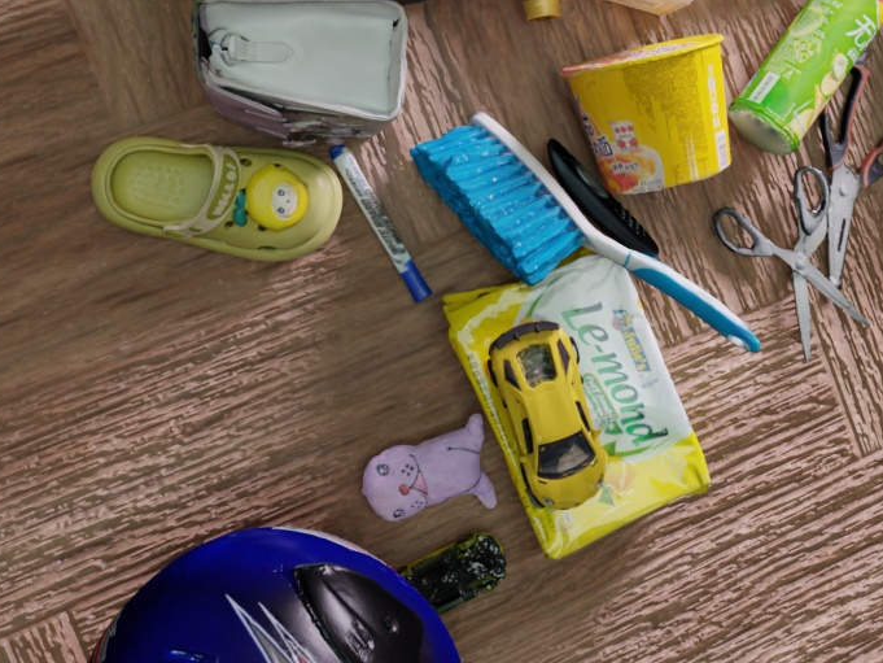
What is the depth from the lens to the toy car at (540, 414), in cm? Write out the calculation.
Opposite edges: (522, 322), (574, 507)
True size across the line of sight ~ 15.1 cm
Apparent size = sqrt((574 - 522)**2 + (507 - 322)**2) = 192 px
Focal length ~ 1190 px
Depth = focal length * true size / apparent size = 1190 * 15.1 / 192 = 93.6 cm
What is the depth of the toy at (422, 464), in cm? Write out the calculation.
Opposite edges: (362, 493), (485, 473)
True size across the line of sight ~ 10.3 cm
Apparent size = sqrt((485 - 362)**2 + (493 - 473)**2) = 125 px
Depth = focal length * true size / apparent size = 1190 * 10.3 / 125 = 98.1 cm
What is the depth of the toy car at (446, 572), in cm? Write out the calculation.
Opposite edges: (417, 590), (502, 548)
True size across the line of sight ~ 7.9 cm
Apparent size = sqrt((502 - 417)**2 + (590 - 548)**2) = 95 px
Depth = focal length * true size / apparent size = 1190 * 7.9 / 95 = 99.0 cm
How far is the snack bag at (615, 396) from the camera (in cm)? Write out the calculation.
Opposite edges: (505, 283), (613, 531)
True size across the line of sight ~ 22.7 cm
Apparent size = sqrt((613 - 505)**2 + (531 - 283)**2) = 270 px
Depth = focal length * true size / apparent size = 1190 * 22.7 / 270 = 100.0 cm
